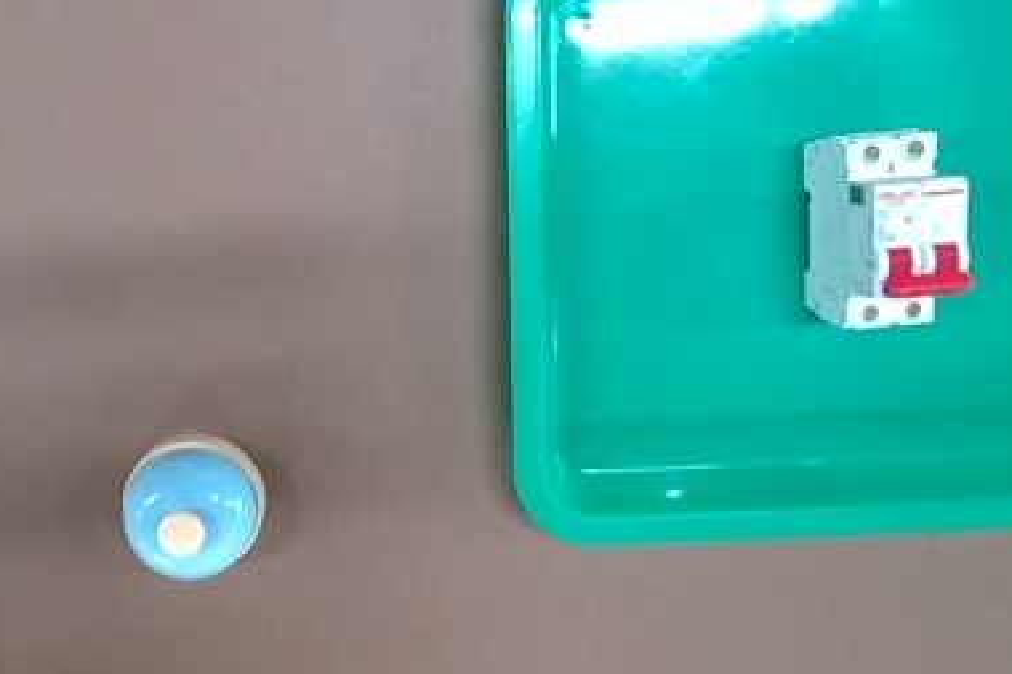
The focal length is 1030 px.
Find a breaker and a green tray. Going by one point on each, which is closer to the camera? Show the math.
Breaker: at (890, 254), depth ≈ 38.8 cm
Green tray: at (683, 46), depth ≈ 43.8 cm
Depths: 38.8 < 43.8
Closer: breaker
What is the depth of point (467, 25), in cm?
43.6
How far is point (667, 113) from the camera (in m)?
0.444
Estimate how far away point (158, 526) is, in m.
0.449
